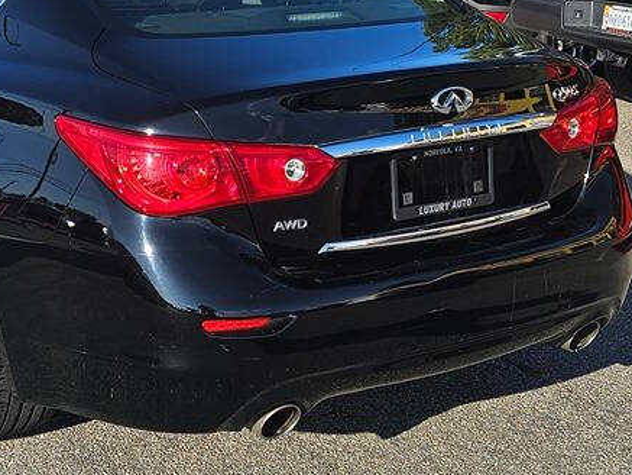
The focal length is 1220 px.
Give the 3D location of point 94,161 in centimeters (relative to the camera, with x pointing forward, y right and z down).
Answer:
(284, -52, -18)

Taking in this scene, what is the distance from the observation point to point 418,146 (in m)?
3.00

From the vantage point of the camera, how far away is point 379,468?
11.3 ft

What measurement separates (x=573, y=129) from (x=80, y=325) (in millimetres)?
1450

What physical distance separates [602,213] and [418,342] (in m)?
0.78

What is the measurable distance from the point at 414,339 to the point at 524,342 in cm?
40

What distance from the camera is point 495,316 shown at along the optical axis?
10.4ft

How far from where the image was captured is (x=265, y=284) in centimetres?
283

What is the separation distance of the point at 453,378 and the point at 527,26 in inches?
171

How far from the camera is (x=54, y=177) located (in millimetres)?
2927

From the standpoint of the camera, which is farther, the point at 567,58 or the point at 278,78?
the point at 567,58

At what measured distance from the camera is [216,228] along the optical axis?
2.79 metres

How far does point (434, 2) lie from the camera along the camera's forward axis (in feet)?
12.8

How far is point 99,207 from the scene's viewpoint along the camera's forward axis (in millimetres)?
2828

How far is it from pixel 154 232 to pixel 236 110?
1.12 ft

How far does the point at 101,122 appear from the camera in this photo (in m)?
2.85

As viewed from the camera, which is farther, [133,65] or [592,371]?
[592,371]

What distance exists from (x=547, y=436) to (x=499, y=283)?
28.5 inches

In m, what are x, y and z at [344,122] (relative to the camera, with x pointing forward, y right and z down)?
(2.89, 0.07, -0.27)

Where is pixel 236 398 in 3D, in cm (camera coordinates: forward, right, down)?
(287, -19, 37)
